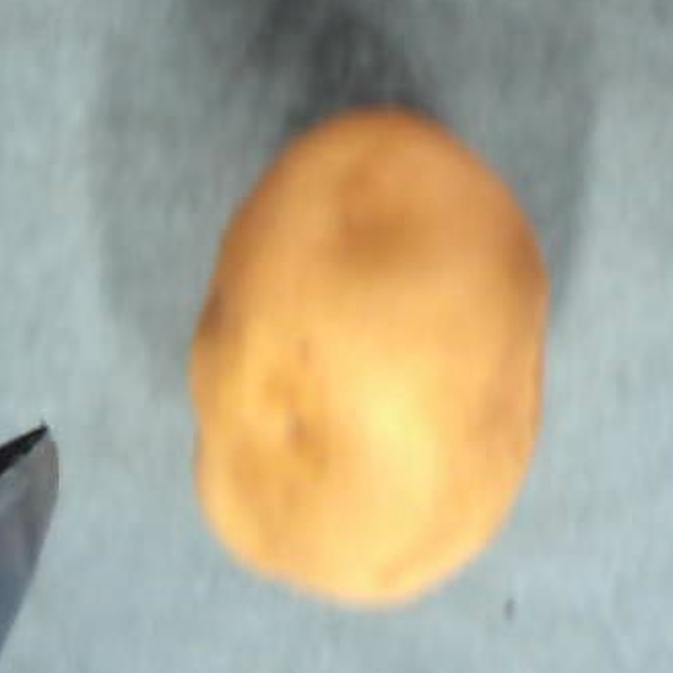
What's the horizontal offset of the potato from the tool tip in this view?
Left: 2 mm
Vertical misalignment, gripper frame, to the potato: how much and which way?
Up: 7 mm
Along the gripper's forward direction, how far do the fingertips have left to the potato?
9 mm
